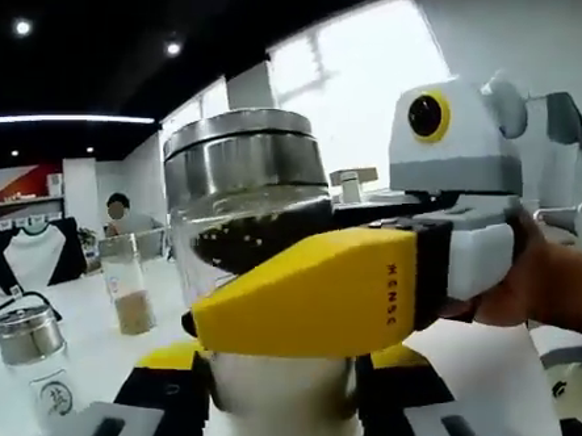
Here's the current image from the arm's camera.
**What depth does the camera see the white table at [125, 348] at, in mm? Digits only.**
239

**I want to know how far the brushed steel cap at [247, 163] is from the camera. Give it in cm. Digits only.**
7.5

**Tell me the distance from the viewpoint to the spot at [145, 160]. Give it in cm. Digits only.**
435.6

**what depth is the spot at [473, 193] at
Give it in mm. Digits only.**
109

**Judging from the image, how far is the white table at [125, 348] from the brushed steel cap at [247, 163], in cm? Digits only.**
28.5

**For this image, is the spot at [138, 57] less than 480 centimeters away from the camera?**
Yes

